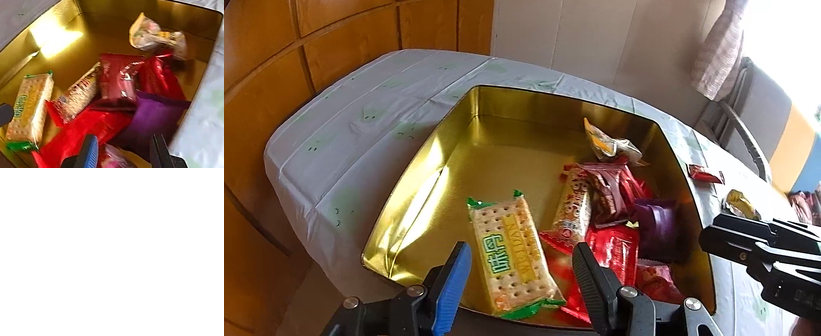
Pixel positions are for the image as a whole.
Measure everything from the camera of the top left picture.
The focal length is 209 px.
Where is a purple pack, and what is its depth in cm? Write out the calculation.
Pixel: (152, 118)
Opposite edges: (133, 153), (165, 97)
Apparent size = √((165 - 133)² + (153 - 97)²) = 64 px
Actual size ≈ 6.3 cm
Depth = focal length × actual size / apparent size = 209 × 6.3 / 64 = 20.6 cm
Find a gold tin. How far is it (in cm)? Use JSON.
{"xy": [94, 7], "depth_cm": 36.2}
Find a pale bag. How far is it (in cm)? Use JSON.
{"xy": [155, 39], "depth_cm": 24.7}
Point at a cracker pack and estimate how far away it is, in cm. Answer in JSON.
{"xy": [28, 110], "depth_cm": 23.2}
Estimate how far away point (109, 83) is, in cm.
22.4
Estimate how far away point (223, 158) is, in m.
0.182
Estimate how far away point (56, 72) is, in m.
0.301
